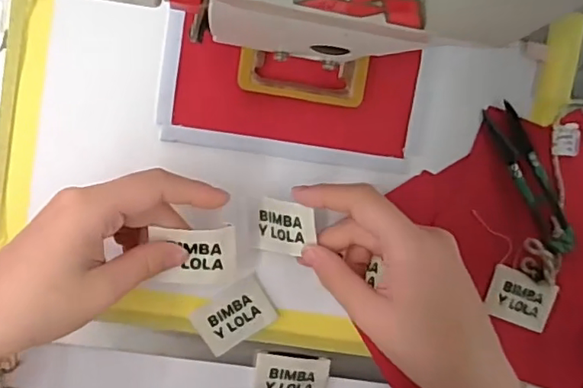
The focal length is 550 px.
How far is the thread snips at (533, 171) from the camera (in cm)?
35.9
